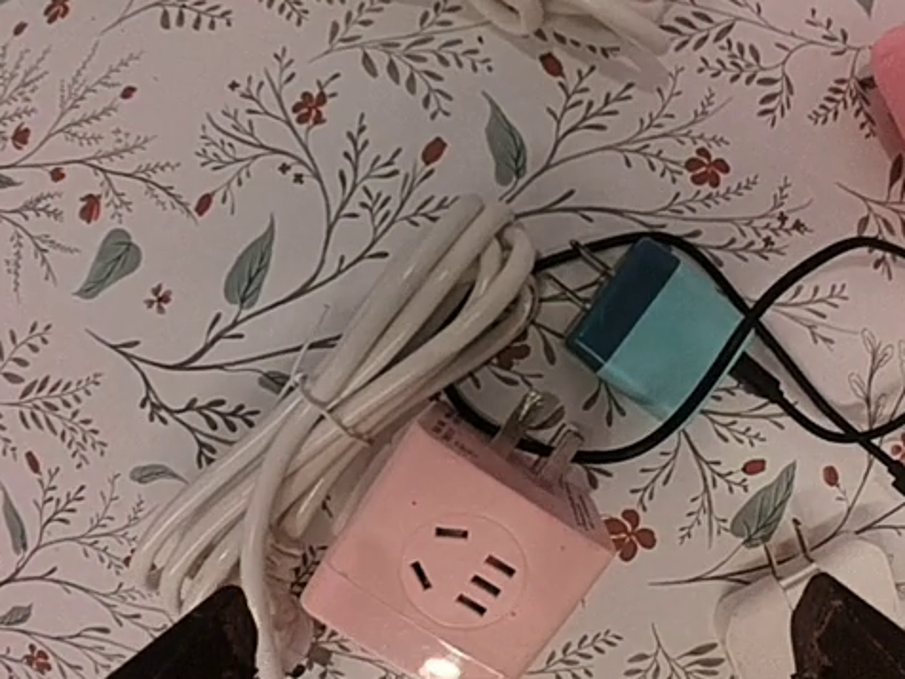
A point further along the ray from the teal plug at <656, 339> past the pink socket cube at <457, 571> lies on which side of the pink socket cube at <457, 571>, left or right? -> left
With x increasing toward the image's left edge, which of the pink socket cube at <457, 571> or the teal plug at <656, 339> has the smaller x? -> the teal plug
